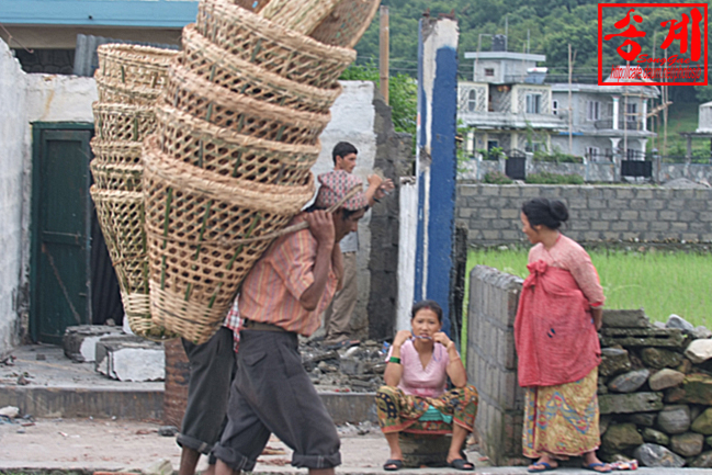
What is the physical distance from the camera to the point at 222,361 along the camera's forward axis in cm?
813

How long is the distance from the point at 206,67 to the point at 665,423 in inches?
206

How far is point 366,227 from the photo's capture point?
17.7m

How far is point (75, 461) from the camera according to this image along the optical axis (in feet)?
32.6

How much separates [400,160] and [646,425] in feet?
26.0

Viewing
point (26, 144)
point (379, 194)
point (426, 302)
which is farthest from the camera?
point (26, 144)

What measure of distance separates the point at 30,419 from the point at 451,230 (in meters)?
3.23

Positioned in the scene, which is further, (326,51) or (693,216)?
(693,216)

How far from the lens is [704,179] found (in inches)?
2643

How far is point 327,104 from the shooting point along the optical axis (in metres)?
6.62

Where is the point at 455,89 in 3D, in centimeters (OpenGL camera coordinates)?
(70, 104, -1234)

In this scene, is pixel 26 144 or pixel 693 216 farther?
pixel 693 216

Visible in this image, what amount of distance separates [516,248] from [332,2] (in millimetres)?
28112

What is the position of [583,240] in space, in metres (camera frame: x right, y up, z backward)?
(4.72, -0.07, -36.32)

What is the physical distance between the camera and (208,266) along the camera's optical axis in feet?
21.5

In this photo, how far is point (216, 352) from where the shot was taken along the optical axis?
26.6ft

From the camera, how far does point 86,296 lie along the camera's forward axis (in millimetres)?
17260

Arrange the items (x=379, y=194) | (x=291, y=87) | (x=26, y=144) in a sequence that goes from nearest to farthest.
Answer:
(x=291, y=87) < (x=379, y=194) < (x=26, y=144)

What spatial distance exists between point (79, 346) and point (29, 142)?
8.22 ft

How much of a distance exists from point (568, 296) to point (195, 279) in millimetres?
3235

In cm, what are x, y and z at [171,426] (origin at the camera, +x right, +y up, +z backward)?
(-121, -124, -1148)

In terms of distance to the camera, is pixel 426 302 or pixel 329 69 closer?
pixel 329 69

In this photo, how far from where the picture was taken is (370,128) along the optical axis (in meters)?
17.8
